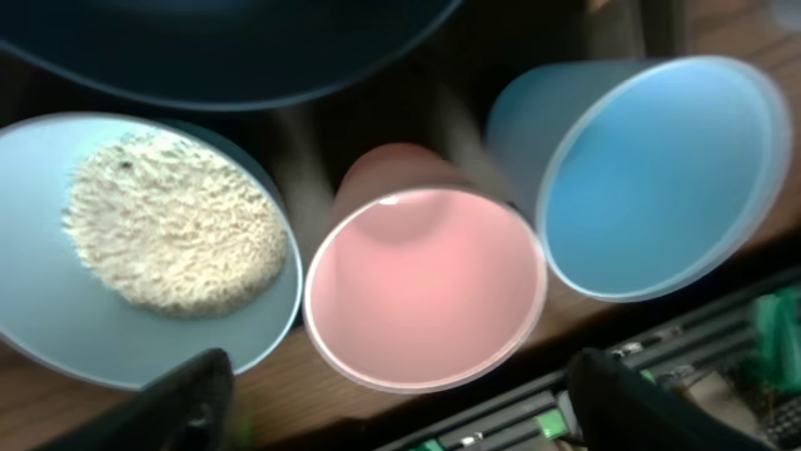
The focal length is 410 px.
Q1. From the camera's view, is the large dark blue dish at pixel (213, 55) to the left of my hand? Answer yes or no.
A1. yes

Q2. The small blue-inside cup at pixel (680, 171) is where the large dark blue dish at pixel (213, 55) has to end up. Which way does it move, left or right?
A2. right

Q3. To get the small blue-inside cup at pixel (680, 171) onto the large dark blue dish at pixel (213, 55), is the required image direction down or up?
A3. up

